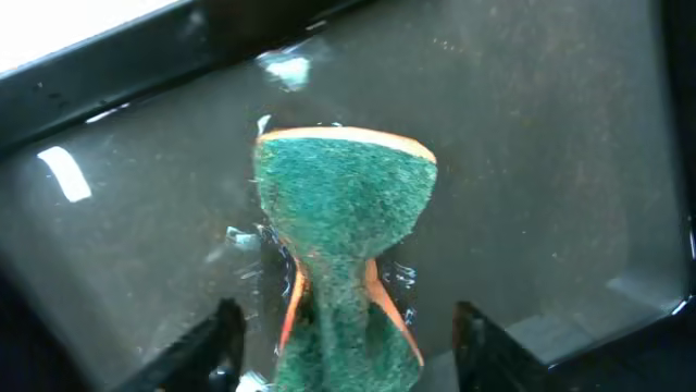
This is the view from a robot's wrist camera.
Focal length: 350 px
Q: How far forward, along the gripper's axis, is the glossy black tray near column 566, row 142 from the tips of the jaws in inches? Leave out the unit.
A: 2.5
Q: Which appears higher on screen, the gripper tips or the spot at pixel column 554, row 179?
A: the spot at pixel column 554, row 179
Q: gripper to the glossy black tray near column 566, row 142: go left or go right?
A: right
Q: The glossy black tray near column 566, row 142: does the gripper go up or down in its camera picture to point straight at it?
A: up
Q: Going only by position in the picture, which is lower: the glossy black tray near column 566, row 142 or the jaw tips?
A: the jaw tips
